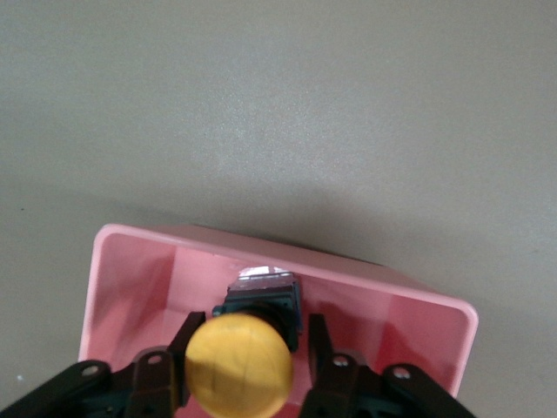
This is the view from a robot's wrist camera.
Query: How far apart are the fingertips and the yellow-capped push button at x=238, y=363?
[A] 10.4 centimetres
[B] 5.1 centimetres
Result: B
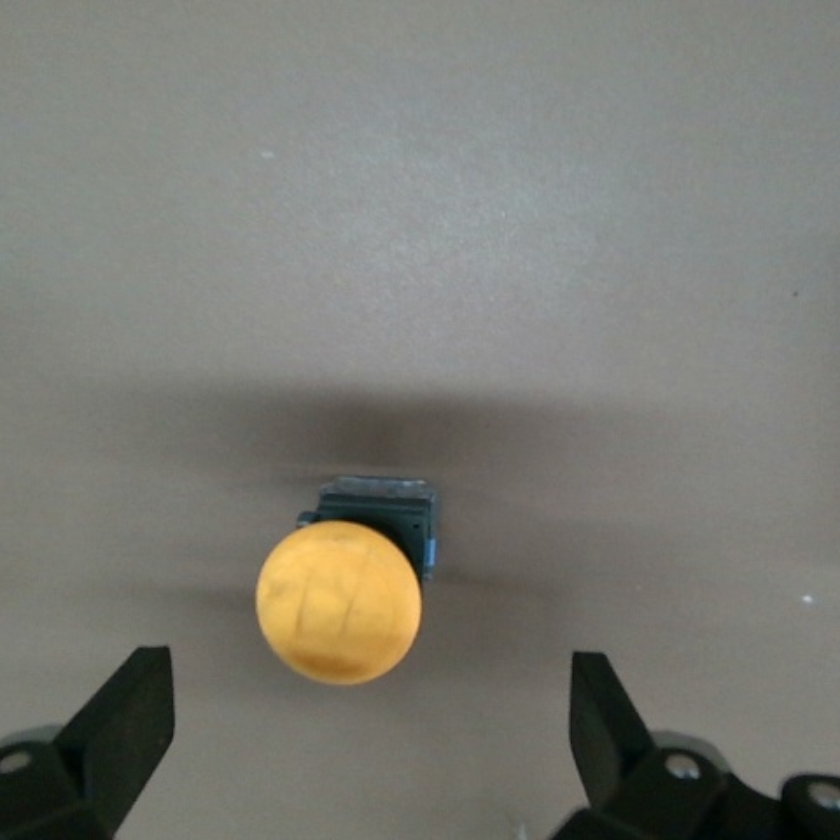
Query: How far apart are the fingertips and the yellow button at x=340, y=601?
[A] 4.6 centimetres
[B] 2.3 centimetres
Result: B
